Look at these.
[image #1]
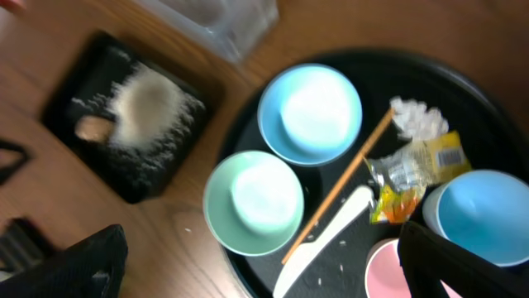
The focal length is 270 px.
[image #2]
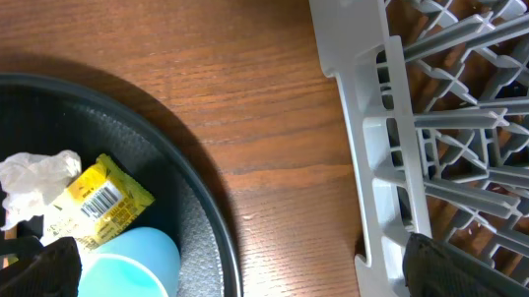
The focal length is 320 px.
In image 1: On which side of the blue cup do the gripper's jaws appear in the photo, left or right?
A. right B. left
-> B
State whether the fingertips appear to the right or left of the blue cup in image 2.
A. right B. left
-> A
